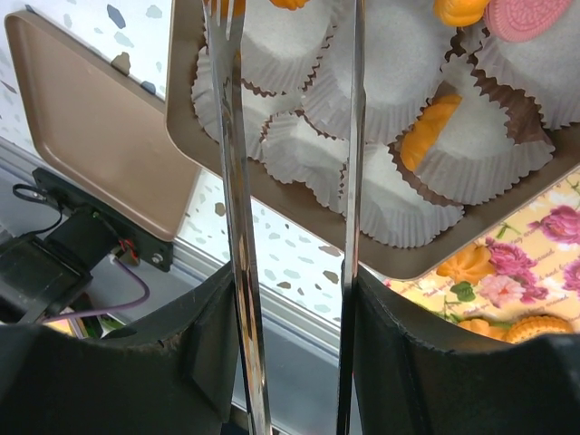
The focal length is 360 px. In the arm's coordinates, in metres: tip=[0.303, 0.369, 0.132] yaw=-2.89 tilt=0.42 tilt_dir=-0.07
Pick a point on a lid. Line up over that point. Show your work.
Lid: at (97, 126)
Where the gripper would land: (293, 265)
Offset right in the image ≈ -0.258 m
Offset up in the image ≈ -0.047 m (measured parallel to the ground, though from here the point appears above the landing spot)
Image right, in the arm's axes = (cos(yaw), sin(yaw)) = (cos(-2.89), sin(-2.89)) = (-0.969, -0.249)
Image up, in the arm's axes = (-sin(yaw), cos(yaw)) = (0.249, -0.969)
Move = offset right * image right + offset up * image up = -0.258 * (-0.969, -0.249) + (-0.047) * (0.249, -0.969) = (0.238, 0.110) m
Goal = tip + move = (0.303, 0.369) + (0.238, 0.110) = (0.541, 0.479) m
Distance to move = sqrt(0.238^2 + 0.110^2) = 0.262 m
Lined up before moving (within 0.02 m)? 0.262 >= 0.02, so no
